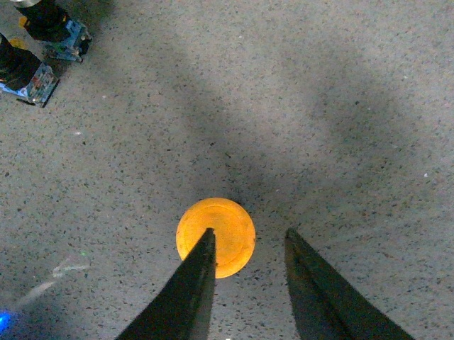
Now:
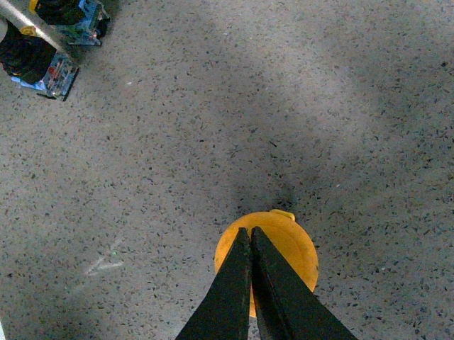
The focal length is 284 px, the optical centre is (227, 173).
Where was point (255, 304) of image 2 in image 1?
on the gripper
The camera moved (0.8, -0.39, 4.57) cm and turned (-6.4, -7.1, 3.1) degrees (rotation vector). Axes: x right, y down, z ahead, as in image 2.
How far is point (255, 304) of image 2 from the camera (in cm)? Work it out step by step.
Match in image 1: it moves with the camera, so can't triangulate
Estimated depth: about 9.1 cm
